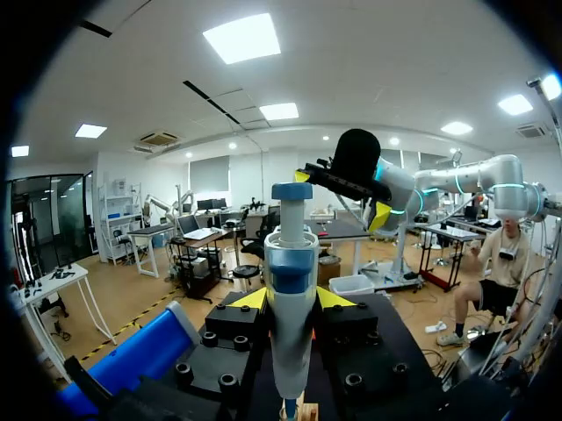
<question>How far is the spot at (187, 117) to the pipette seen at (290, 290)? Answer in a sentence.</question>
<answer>The Euclidean distance from the spot at (187, 117) to the pipette seen at (290, 290) measures 347 centimeters.</answer>
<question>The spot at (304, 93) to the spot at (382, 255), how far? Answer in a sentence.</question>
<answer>The 3D distance between the spot at (304, 93) and the spot at (382, 255) comes to 309 centimeters.</answer>
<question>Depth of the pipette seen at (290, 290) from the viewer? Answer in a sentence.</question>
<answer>The z-distance from the camera to the pipette seen at (290, 290) is 8 centimeters.</answer>
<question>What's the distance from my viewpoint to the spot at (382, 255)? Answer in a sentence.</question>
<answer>Along the camera's viewing axis, the spot at (382, 255) is 319 centimeters out.</answer>
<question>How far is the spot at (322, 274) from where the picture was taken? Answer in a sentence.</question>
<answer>In camera coordinates, the spot at (322, 274) has a depth of 229 centimeters.</answer>
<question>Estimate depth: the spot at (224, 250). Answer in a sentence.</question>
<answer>The distance between the lens and the spot at (224, 250) is 380 centimeters.</answer>
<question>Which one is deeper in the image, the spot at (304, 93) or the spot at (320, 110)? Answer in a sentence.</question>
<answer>Depth comparison of the spot at (320, 110) and the spot at (304, 93): the farther is the spot at (320, 110).</answer>
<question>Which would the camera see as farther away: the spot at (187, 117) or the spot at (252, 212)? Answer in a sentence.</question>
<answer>Depth comparison of the spot at (187, 117) and the spot at (252, 212): the farther is the spot at (252, 212).</answer>
